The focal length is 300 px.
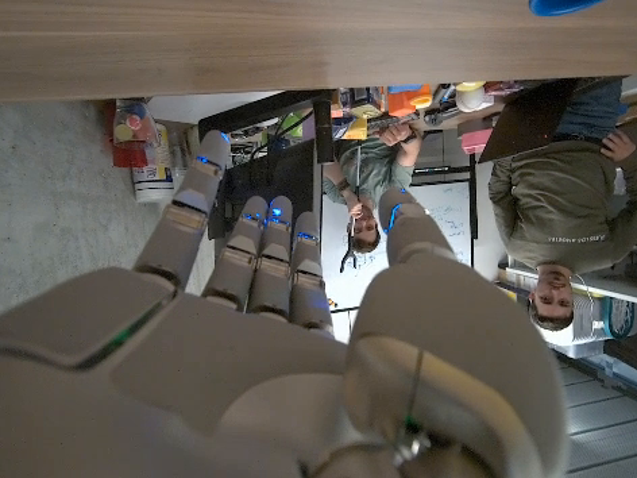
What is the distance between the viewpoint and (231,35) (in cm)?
36.9

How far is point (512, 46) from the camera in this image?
487 mm

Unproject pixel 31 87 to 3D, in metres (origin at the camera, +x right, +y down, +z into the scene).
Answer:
(-0.378, -0.185, 0.413)

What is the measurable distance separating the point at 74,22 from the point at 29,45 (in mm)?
71

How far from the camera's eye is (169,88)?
479 millimetres

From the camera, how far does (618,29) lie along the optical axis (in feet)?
1.543

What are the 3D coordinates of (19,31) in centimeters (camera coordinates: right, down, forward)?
(-29.8, -19.2, 31.5)

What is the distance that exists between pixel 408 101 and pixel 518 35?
0.305 m

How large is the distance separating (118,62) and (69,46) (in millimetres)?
48

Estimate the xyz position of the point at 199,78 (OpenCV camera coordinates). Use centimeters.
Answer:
(-17.9, -22.3, 46.2)

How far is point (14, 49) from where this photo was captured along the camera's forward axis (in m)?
0.339

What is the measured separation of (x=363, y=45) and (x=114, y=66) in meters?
0.330

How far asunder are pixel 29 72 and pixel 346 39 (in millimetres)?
395

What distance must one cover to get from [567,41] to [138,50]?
2.142 ft

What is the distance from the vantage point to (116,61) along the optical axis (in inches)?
15.18

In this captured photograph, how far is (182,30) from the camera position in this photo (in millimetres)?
348

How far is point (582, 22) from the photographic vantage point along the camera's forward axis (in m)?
0.434

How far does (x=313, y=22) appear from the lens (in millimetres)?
362
